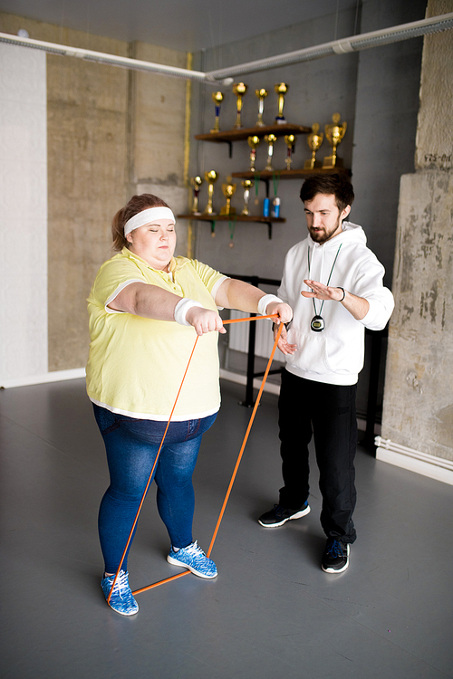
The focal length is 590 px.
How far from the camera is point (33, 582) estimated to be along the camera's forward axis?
241cm

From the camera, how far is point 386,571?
8.47ft

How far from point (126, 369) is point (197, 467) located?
1824mm

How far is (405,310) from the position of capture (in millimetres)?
3732

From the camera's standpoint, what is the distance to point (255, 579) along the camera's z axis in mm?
2473

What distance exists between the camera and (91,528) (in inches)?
113

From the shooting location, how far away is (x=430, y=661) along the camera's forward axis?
2037mm

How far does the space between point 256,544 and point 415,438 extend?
1491mm

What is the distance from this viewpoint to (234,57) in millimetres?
5543

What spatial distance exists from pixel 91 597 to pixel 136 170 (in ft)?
14.4

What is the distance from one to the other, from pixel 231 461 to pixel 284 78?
3.36m

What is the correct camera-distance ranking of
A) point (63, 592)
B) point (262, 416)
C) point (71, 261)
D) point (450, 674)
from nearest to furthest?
1. point (450, 674)
2. point (63, 592)
3. point (262, 416)
4. point (71, 261)

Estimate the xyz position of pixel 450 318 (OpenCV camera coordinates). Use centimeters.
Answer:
(133, -13, 353)

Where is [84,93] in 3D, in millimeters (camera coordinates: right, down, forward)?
(-1289, -2237, 5402)

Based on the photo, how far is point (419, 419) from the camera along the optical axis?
12.3 feet

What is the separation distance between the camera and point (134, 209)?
6.73ft

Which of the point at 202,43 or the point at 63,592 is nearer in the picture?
the point at 63,592

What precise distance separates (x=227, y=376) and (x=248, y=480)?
98.8 inches

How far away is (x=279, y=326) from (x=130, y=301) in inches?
29.9

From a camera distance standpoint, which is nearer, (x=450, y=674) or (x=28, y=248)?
(x=450, y=674)

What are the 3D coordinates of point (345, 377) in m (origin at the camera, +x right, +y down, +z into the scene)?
(0.50, 0.16, 2.52)

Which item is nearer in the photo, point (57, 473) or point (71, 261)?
point (57, 473)

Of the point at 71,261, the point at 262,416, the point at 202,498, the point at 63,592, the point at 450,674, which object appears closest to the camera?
the point at 450,674
